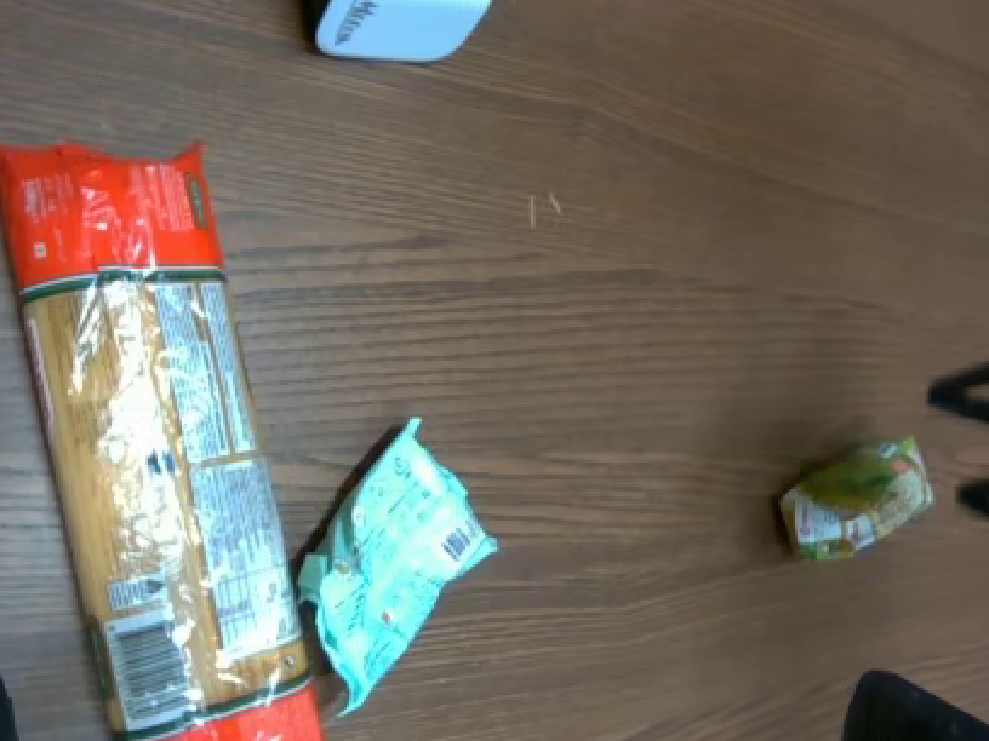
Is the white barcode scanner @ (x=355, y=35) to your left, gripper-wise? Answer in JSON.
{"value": true}
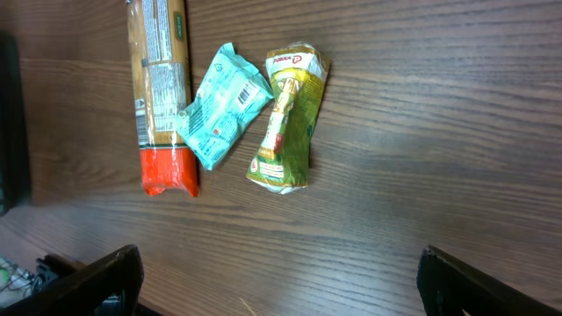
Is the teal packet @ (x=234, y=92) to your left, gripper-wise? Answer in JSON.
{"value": true}
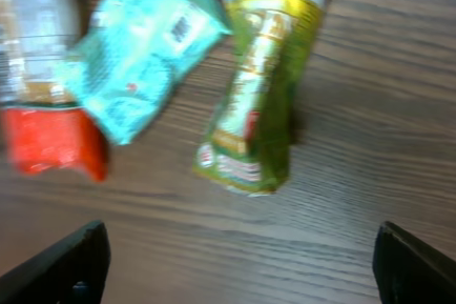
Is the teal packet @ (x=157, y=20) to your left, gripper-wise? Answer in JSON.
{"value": true}
